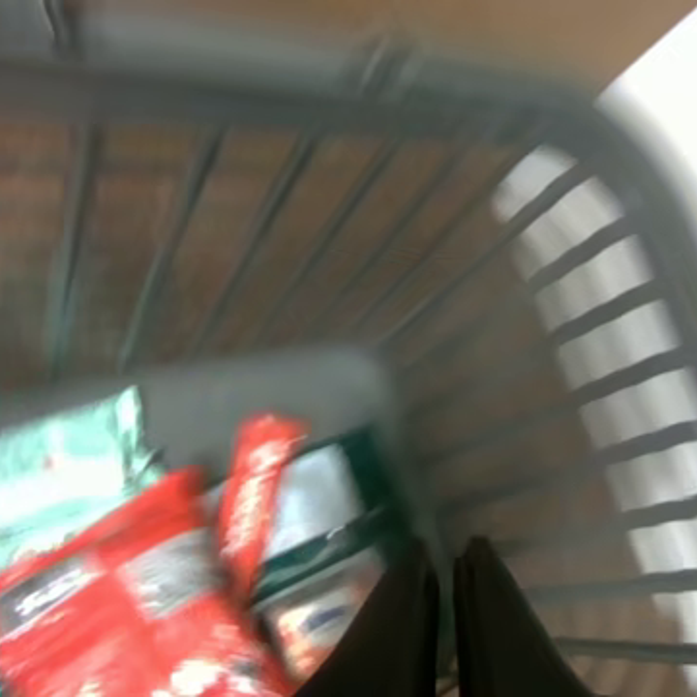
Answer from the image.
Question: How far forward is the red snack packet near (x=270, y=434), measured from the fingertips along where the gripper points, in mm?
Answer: 250 millimeters

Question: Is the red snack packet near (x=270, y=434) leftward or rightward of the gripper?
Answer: Left

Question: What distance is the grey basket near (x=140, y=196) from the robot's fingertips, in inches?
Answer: 7.5 inches

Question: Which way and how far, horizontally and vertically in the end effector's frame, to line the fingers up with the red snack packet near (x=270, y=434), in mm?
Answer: 104 millimeters to the left, 143 millimeters down

